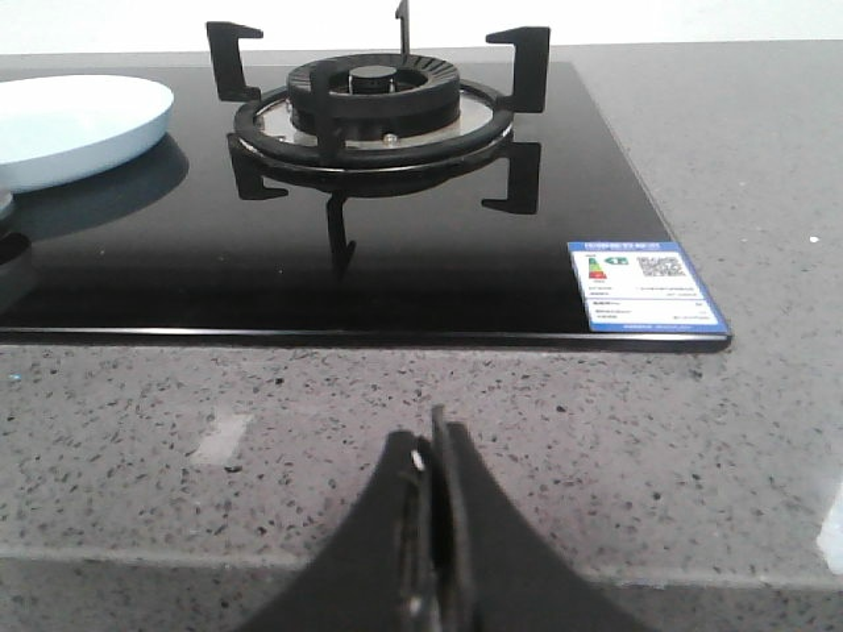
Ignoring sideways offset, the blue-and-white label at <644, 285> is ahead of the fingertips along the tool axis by 14 cm.
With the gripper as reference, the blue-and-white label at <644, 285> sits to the right.
